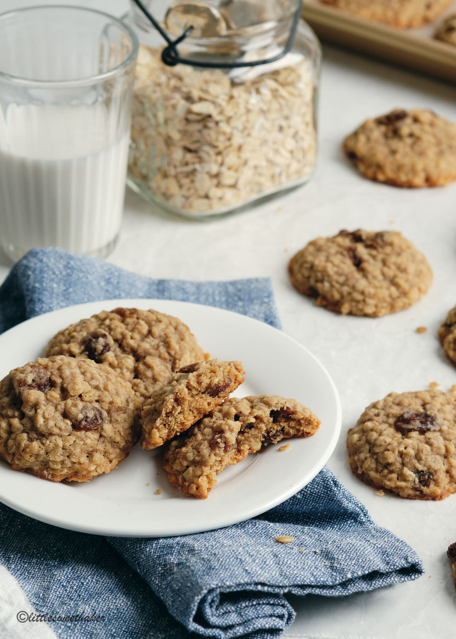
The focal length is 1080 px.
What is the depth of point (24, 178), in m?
0.550
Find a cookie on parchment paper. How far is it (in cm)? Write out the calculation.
Position in the image: (361, 272)
Edges: (288, 269), (431, 275)
Size in the image = √((431 − 288)² + (275 − 269)²) = 143 px
Actual size ≈ 7.6 cm
Distance from the camera = focal length × actual size / size in the image = 1080 × 7.6 / 143 = 57.4 cm
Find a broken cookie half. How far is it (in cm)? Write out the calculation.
Position in the image: (232, 438)
Edges: (167, 471), (301, 404)
Size in the image = √((301 − 167)² + (471 − 404)²) = 150 px
Actual size ≈ 6.1 cm
Distance from the camera = focal length × actual size / size in the image = 1080 × 6.1 / 150 = 43.9 cm
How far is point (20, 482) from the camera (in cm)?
42.6
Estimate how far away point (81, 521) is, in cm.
41.6
